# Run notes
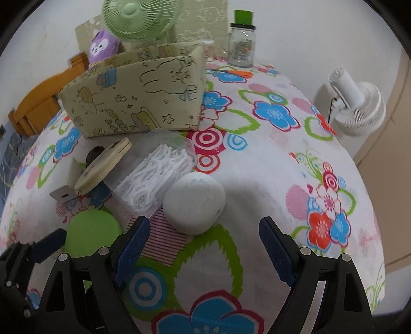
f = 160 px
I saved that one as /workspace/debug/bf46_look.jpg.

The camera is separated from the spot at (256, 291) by 95 millimeters.
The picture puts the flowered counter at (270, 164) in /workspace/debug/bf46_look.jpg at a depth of 165 millimeters.
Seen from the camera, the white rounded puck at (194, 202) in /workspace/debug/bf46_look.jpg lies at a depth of 122 millimeters.
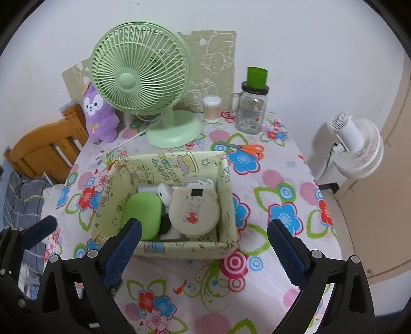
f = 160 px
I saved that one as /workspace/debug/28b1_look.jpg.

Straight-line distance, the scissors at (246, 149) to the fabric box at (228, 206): 241 millimeters.
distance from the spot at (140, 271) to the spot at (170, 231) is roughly 102 millimeters
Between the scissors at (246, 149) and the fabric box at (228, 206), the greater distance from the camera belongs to the scissors.
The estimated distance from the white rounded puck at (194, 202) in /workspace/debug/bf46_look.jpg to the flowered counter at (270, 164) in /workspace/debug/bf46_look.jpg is 98 millimeters.
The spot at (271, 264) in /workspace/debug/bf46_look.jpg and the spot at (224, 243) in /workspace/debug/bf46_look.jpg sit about 44 millimeters from each other.
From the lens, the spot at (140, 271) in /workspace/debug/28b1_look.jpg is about 227 millimeters away.
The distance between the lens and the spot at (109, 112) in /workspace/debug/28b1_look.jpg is 397 millimeters.
